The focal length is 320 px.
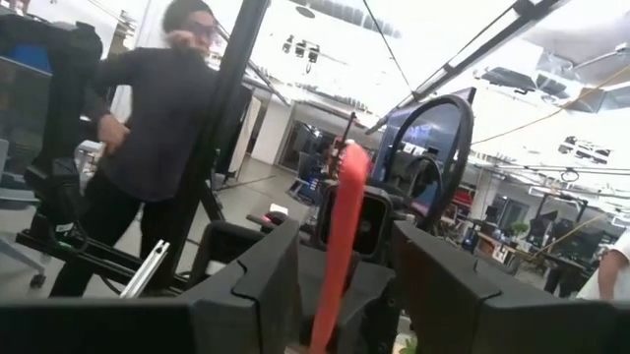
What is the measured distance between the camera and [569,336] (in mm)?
41

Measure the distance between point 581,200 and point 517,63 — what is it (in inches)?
109.30

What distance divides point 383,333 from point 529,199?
5046 millimetres

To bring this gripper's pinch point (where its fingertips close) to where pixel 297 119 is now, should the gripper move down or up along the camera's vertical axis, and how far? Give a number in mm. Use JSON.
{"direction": "up", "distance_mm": 847}

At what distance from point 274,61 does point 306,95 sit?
61.3 centimetres

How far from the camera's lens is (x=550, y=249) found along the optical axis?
4088 mm

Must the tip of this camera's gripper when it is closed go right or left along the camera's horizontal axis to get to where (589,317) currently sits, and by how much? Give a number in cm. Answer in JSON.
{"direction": "right", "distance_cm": 2.2}

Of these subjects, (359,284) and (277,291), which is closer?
(277,291)

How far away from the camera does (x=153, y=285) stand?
0.574 m

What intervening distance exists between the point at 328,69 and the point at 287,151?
1243 millimetres

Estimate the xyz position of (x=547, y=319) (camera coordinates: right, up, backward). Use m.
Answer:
(0.032, -0.019, -0.044)

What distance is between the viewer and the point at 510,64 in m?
2.261

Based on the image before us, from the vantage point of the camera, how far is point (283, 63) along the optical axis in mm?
4204

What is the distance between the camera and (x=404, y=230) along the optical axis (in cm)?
9.7

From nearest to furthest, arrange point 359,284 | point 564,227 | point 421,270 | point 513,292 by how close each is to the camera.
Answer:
point 513,292 → point 421,270 → point 359,284 → point 564,227

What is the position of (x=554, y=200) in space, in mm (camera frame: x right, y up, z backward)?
(3177, -277, -4230)

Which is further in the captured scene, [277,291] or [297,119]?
[297,119]

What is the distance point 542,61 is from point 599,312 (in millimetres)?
2837

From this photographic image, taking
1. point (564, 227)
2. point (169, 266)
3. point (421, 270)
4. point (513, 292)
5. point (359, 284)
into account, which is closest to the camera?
point (513, 292)

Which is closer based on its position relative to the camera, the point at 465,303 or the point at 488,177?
the point at 465,303

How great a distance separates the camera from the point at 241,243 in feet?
0.695

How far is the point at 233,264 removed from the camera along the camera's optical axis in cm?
7.3

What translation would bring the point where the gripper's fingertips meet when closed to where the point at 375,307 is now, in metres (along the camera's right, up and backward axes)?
(0.025, -0.057, -0.079)

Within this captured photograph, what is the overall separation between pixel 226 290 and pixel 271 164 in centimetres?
457.3

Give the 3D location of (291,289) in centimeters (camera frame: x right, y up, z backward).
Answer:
(-0.7, -3.2, -9.2)

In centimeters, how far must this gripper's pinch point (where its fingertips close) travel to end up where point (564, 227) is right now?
507.9

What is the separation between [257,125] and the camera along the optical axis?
4638mm
